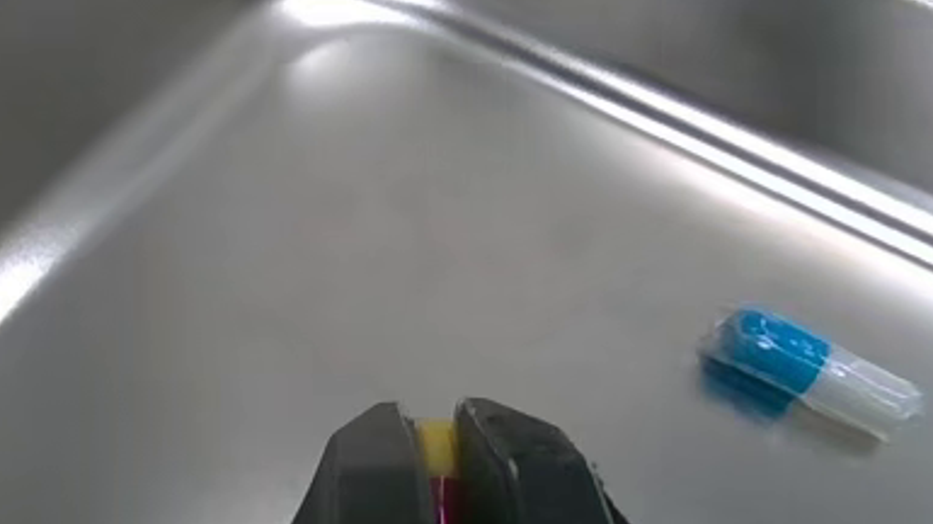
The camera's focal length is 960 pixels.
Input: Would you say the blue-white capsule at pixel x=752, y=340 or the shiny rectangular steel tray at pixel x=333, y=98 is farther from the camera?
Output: Probably the shiny rectangular steel tray.
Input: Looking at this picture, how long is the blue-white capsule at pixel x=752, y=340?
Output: 2.4 cm.
